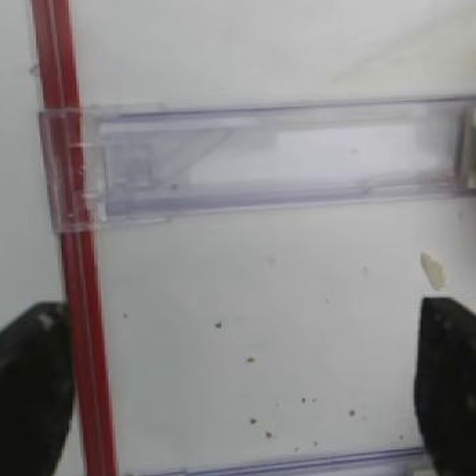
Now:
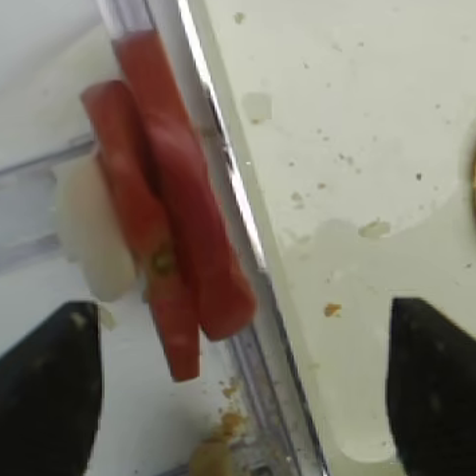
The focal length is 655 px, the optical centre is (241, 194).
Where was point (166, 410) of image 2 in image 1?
hidden
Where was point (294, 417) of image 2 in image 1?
out of view
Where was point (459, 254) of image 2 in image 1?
out of view
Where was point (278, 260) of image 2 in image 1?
out of view
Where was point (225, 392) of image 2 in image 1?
out of view
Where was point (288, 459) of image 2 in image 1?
out of view
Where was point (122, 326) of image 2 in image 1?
[451, 287]
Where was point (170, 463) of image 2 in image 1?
hidden
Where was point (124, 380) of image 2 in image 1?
hidden
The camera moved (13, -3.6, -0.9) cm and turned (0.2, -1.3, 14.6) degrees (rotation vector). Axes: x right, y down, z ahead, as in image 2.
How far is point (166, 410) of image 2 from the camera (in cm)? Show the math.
Same point in image 1: hidden, so can't triangulate
Depth by eye ~ 25.5 cm
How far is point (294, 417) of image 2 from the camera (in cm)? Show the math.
Same point in image 1: out of view, so can't triangulate
Depth by eye ~ 26.4 cm
